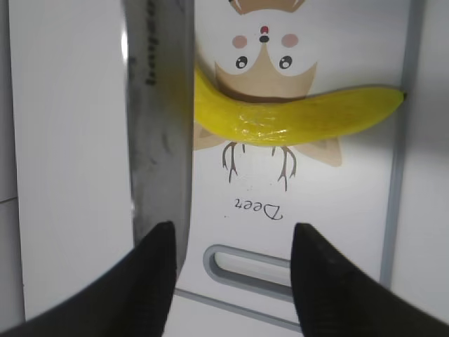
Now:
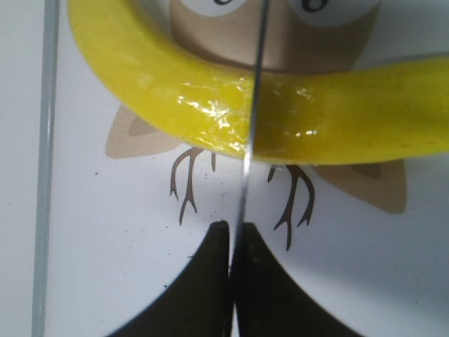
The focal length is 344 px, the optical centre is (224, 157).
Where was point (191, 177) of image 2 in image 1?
[233, 157]
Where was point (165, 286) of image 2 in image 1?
[224, 217]
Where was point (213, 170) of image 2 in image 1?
[244, 152]
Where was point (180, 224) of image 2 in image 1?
[229, 182]
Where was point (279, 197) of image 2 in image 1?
[278, 163]
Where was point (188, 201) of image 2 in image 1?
[232, 170]
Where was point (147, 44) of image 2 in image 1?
[206, 95]
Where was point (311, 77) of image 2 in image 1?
[279, 104]
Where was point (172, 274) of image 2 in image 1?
[228, 210]
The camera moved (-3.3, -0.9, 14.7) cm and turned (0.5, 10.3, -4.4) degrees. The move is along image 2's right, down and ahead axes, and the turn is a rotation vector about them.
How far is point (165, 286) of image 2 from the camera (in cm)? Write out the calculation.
Match in image 1: (224, 217)
Lens distortion: small
With the camera's turn undone = (224, 217) rotated by (-0.5, -10.3, 4.4) degrees = (157, 219)
Parallax in y = 219 - 286 = -67 px
Pixels from centre = 219 - 157 = 62 px
Depth = (focal length × move down - pixels from centre × move ahead) / parallax = (344 × (-0.9) - 62 × 14.7) / (-67) = (-309.6 - 911.4) / (-67) = -1221 / (-67) = 18.2 cm
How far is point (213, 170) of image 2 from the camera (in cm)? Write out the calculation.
Match in image 1: (244, 152)
Lens distortion: small
With the camera's turn undone = (244, 152) rotated by (-0.5, -10.3, 4.4) degrees = (182, 154)
Parallax in x = 182 - 213 = -31 px
Pixels from centre = 182 - 224 = -42 px
Depth = (focal length × move right - pixels from centre × move ahead) / parallax = (344 × (-3.3) - (-42) × 14.7) / (-31) = (-1135.2 - (-617.4)) / (-31) = -517.8 / (-31) = 16.7 cm
